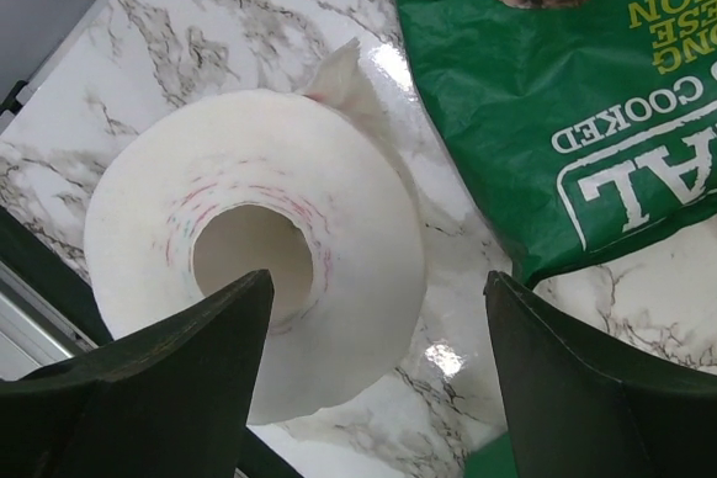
Tap the white paper towel roll at <250, 180> on its side nearest the metal table-edge rail at <47, 307>. Does it scoot right or left as the camera sees it?
right

From the camera's view, can you rule out the white paper towel roll at <250, 180> being to the right of the metal table-edge rail at <47, 307>?
no

If the metal table-edge rail at <47, 307> is ranked as more distant from the camera than the white paper towel roll at <250, 180>, is that ranking wrong or correct?
correct

